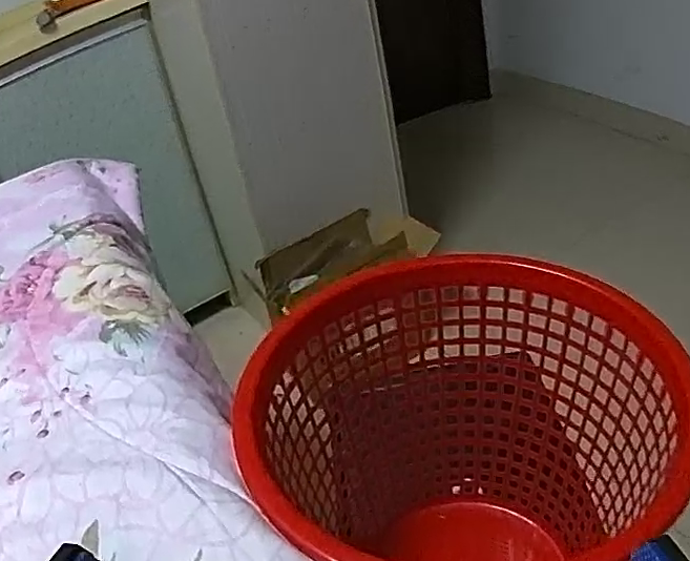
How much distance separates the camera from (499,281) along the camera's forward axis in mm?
350

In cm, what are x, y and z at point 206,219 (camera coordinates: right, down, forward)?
(-30.7, -14.0, 141.5)

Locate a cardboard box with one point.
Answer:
(320,268)

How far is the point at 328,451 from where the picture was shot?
1.132ft

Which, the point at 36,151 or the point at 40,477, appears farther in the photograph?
the point at 36,151

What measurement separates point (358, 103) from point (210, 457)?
101.3 cm

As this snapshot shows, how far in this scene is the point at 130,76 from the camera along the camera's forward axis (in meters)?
1.185

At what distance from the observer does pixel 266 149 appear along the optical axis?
1.120m

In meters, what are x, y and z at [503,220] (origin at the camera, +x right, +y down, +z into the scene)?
(0.413, -0.164, 1.663)

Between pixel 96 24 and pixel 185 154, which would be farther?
pixel 185 154

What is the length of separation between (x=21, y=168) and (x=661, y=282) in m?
1.372

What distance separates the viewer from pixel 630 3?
1.787 metres

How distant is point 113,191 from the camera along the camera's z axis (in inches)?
23.74

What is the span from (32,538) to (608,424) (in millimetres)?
290

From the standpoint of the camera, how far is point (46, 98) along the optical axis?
1109 mm

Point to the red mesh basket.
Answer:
(465,458)

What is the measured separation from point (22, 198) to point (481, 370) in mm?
440

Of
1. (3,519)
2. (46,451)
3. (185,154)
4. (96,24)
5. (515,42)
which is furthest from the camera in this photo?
(515,42)

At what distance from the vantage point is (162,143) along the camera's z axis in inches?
50.53
